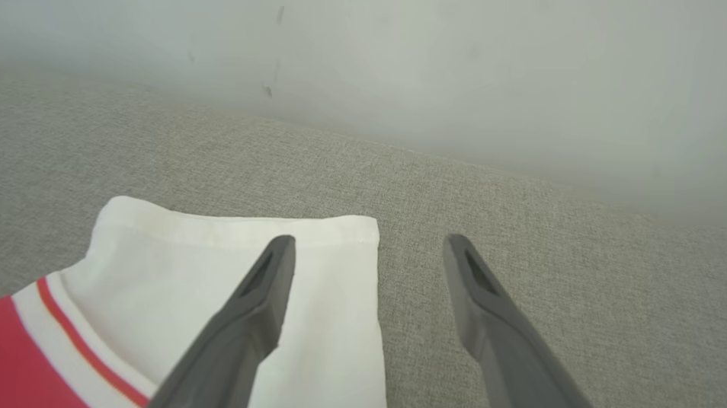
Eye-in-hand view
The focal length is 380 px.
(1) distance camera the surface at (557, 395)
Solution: 2.4 inches
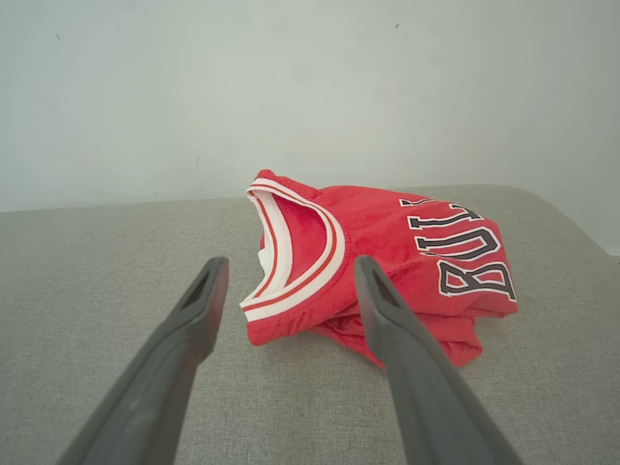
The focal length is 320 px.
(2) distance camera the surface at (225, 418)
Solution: 8.5 inches
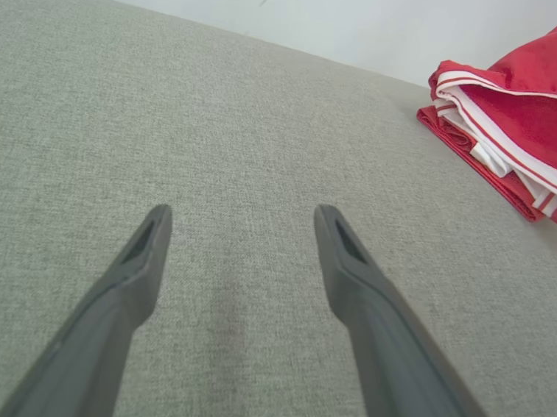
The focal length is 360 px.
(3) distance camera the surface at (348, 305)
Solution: 3.2 inches
